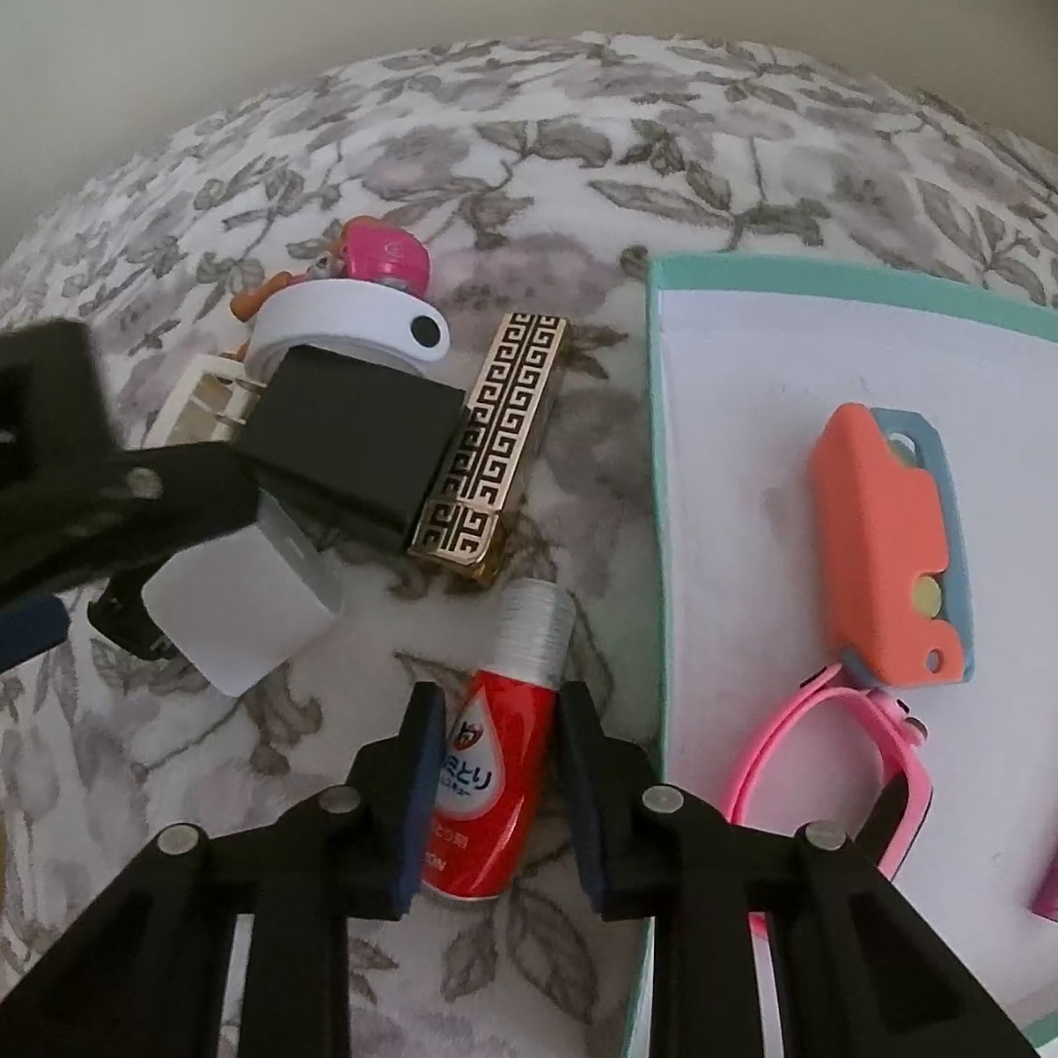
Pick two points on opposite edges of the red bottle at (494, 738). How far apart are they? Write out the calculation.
True size ~ 2.1 cm
Opposite edges: (452, 729), (545, 749)
Size in pixels = sqrt((545 - 452)**2 + (749 - 729)**2) = 95 px
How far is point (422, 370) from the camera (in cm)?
14.1
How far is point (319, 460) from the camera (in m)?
0.125
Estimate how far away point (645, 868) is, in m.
0.067
